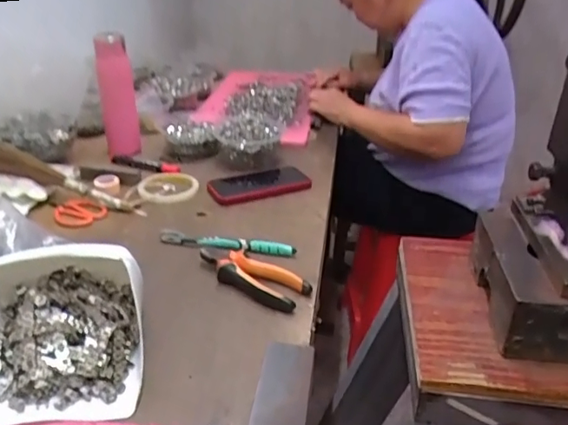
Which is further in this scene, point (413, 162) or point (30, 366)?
point (413, 162)

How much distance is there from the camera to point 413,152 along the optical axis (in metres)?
1.115

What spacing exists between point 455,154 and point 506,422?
2.195 feet

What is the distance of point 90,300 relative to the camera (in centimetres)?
52.4

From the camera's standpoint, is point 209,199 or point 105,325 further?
point 209,199

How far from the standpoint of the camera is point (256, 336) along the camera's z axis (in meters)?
0.549

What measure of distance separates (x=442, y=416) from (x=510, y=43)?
1304mm

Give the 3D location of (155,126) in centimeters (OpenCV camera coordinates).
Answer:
(-24.6, -16.6, 99.9)

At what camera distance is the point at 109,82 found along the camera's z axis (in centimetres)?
91.4

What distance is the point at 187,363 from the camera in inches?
20.07

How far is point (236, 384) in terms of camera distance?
1.610 feet

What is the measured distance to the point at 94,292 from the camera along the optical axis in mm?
535

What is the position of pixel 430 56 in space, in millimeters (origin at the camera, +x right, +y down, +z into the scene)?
(295, -315, 1049)

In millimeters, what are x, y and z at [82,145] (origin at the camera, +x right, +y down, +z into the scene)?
(-395, -132, 1020)

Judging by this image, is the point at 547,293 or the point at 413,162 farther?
the point at 413,162

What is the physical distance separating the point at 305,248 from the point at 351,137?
550mm

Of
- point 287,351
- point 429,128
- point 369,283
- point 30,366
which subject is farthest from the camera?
point 369,283

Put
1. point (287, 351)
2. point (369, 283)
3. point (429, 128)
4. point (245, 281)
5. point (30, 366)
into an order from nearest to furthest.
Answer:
point (30, 366), point (287, 351), point (245, 281), point (429, 128), point (369, 283)

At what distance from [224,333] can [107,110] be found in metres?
0.572

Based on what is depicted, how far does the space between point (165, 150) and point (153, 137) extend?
49 millimetres

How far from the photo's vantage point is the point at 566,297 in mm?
548

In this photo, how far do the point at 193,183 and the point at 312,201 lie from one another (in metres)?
0.211

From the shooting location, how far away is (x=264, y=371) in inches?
19.81
